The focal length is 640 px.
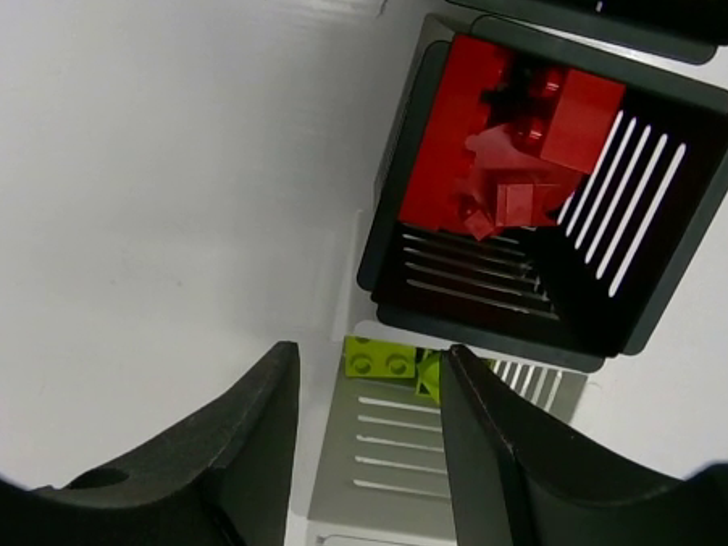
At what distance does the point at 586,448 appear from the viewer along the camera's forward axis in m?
0.08

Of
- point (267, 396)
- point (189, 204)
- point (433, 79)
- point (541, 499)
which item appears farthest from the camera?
point (189, 204)

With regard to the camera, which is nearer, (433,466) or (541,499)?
(541,499)

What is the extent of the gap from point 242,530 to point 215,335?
0.751 feet

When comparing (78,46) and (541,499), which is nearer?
(541,499)

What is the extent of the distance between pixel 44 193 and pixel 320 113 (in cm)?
12.6

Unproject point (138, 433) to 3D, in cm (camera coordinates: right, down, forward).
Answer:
(-11.7, 8.3, 33.1)

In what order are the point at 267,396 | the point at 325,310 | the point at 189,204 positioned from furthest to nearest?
the point at 325,310, the point at 189,204, the point at 267,396

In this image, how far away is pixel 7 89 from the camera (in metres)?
0.26

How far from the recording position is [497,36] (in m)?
0.15

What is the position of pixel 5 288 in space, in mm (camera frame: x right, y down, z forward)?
(-167, 7, 297)

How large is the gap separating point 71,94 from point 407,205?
0.501ft

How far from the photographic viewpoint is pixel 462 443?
0.350 ft

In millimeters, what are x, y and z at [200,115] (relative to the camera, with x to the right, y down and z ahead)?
(-67, -65, 261)

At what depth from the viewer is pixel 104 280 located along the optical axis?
0.965 feet

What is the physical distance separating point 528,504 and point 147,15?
241mm

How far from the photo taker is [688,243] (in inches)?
6.61

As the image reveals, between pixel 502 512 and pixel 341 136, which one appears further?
pixel 341 136

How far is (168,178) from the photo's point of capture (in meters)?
0.27

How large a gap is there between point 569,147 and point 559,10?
0.06 metres

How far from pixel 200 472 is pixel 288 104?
0.20 m

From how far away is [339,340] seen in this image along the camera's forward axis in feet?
0.99

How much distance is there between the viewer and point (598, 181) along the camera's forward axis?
8.94 inches
